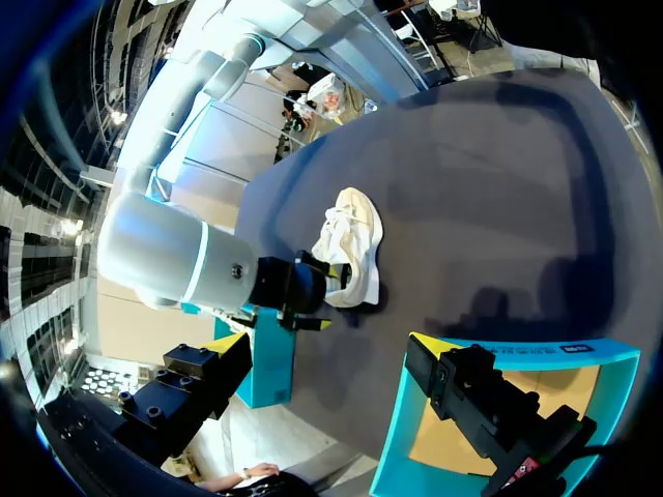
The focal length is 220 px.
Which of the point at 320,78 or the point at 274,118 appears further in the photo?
the point at 274,118

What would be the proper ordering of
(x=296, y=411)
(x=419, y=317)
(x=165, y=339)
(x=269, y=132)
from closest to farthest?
(x=419, y=317) < (x=296, y=411) < (x=165, y=339) < (x=269, y=132)

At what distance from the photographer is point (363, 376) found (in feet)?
1.43

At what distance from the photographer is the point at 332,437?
1.444 ft

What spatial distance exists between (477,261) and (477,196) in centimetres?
12.8

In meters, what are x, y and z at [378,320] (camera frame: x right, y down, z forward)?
(0.105, 0.143, 0.446)

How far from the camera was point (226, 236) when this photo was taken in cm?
23.3

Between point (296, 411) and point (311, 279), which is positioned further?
point (296, 411)

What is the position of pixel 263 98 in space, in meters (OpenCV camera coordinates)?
(-0.899, -2.117, 2.346)

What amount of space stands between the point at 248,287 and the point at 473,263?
1.200 feet

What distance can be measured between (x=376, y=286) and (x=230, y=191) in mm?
2279

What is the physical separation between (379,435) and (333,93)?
2.67m

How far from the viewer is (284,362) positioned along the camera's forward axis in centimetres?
58.1

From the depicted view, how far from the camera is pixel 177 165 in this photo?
1.46m

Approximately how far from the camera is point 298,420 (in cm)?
157.2

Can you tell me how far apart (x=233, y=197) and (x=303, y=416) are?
2304 millimetres

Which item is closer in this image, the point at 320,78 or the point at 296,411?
the point at 296,411

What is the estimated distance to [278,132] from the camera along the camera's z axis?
2.56 metres

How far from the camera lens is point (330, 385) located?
1.606 feet

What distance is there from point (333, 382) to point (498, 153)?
2.139 ft

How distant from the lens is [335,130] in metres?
0.70

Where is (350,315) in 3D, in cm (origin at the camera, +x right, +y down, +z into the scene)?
(5.0, 14.5, 50.0)

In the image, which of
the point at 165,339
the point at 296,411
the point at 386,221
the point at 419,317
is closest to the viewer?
the point at 419,317
